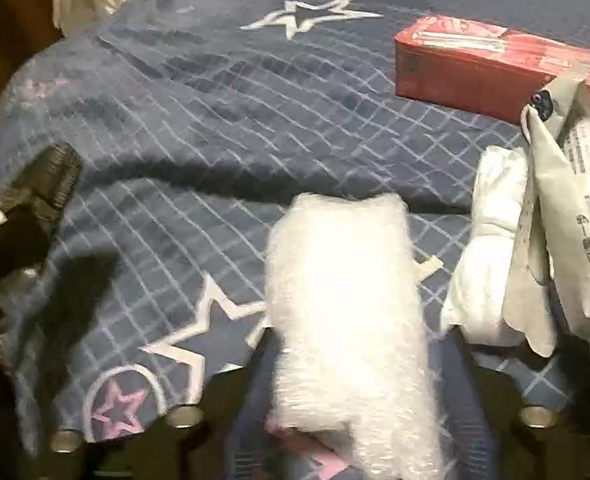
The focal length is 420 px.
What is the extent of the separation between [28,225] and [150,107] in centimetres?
22.9

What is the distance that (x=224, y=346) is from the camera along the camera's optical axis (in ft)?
0.55

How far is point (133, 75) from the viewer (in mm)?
427

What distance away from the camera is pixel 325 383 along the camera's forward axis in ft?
0.39

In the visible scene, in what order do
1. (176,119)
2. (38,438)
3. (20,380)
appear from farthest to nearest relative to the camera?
(176,119) → (20,380) → (38,438)

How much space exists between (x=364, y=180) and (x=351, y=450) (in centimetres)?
12.9

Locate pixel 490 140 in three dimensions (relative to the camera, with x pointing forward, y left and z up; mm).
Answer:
(206, -105, 54)

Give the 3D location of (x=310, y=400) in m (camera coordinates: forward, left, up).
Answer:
(0.115, -0.004, -0.046)

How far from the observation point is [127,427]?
0.15 metres

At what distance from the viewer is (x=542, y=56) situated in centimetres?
19.4

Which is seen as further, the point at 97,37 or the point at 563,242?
the point at 97,37

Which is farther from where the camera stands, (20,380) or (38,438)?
(20,380)

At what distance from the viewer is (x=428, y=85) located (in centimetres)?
23.0

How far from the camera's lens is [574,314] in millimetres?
100

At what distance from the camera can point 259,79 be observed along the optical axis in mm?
317

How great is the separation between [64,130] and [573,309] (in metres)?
0.44

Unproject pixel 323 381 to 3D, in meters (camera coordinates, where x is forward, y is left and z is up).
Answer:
(0.118, -0.008, -0.042)

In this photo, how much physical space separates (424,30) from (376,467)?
0.800 ft

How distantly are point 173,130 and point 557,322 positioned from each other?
282mm

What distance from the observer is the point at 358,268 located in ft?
0.47

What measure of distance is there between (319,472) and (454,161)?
0.531 ft

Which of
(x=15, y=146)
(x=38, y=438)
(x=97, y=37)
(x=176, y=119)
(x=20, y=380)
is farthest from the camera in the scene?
(x=97, y=37)

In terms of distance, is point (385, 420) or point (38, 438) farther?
point (38, 438)
